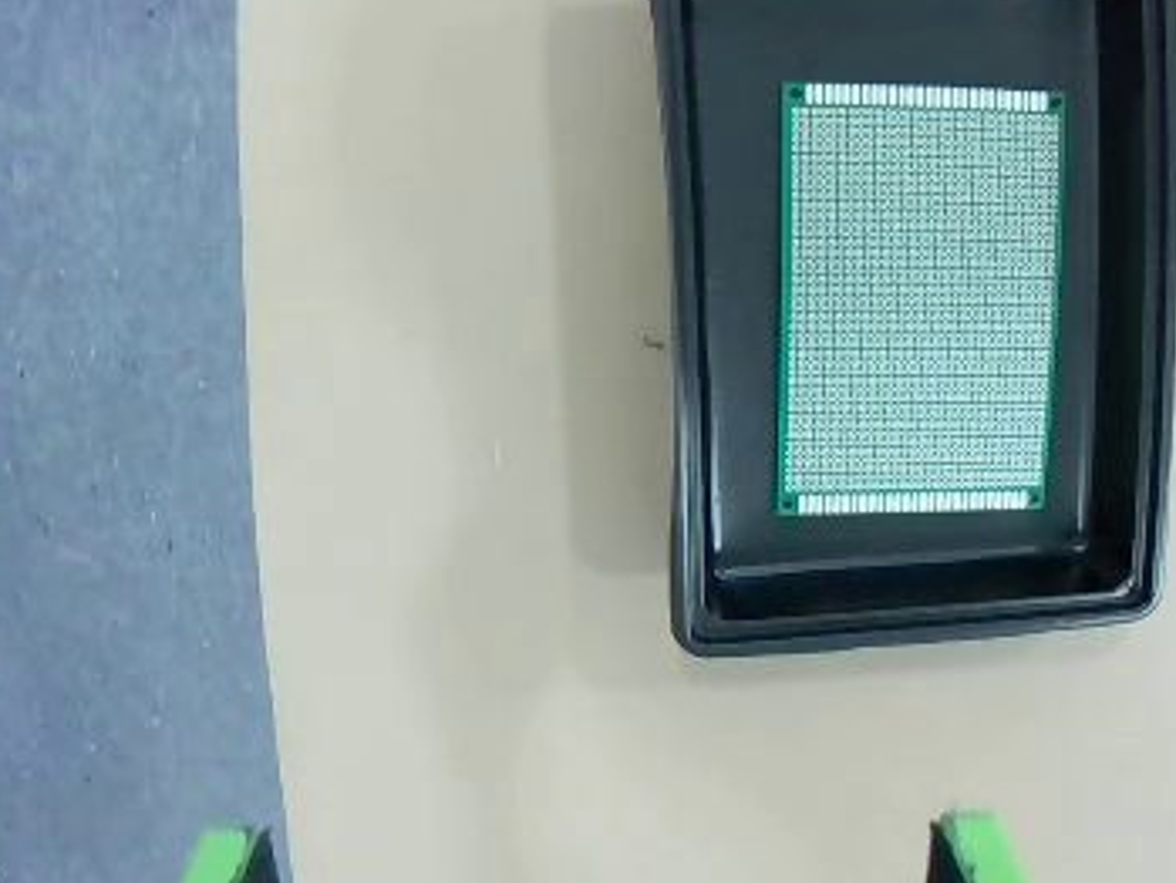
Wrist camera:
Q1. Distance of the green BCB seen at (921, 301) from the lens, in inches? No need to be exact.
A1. From the lens, the green BCB seen at (921, 301) is about 13 in away.

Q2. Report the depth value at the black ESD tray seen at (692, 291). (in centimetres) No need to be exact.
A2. From where the picture was taken, the black ESD tray seen at (692, 291) is about 29 cm away.

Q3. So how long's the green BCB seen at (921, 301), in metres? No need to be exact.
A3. From one end to the other, the green BCB seen at (921, 301) is roughly 0.12 m.

